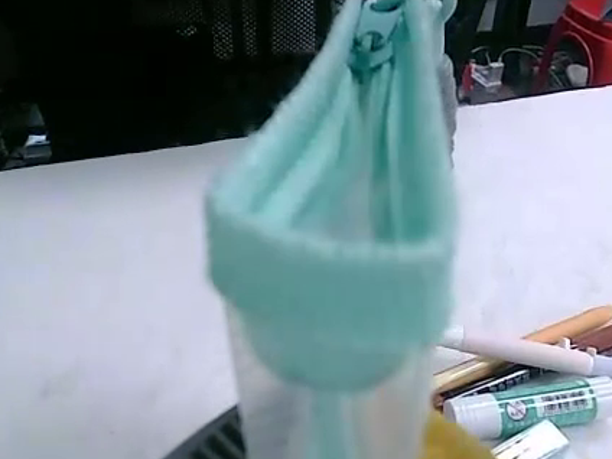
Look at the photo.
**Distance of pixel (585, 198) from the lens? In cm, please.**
43.5 centimeters

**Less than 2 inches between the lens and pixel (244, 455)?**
no

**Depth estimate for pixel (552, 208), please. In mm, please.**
427 millimeters

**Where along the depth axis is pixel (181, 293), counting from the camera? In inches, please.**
14.4 inches

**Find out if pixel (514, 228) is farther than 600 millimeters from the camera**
no

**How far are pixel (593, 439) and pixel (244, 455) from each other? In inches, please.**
9.5 inches

